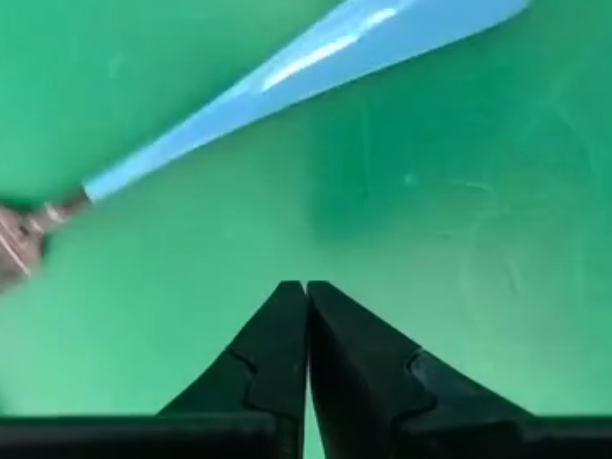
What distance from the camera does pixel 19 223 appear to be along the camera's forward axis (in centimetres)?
12.4

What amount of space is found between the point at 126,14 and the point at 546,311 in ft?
0.332

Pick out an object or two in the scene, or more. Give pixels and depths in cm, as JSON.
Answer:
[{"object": "light-blue fork", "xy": [266, 79], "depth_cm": 10.0}]

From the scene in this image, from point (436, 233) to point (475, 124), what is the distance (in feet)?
0.074

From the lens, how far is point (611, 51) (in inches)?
3.64

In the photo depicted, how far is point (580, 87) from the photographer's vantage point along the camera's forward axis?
9.6 cm

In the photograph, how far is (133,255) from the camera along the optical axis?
126 millimetres

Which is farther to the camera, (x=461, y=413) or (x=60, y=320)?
(x=60, y=320)

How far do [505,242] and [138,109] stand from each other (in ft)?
0.254

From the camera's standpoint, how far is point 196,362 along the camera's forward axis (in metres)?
0.137

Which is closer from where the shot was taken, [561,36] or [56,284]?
[561,36]

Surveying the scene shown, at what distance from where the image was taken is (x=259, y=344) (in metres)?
0.077

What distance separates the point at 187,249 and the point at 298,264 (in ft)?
0.083

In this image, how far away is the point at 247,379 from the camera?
67mm

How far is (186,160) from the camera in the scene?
0.369 feet

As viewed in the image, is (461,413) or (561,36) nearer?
(461,413)

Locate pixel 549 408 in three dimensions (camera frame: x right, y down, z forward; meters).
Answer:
(0.053, 0.039, 0.126)

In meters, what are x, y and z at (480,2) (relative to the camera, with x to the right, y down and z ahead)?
(0.028, -0.037, 0.090)
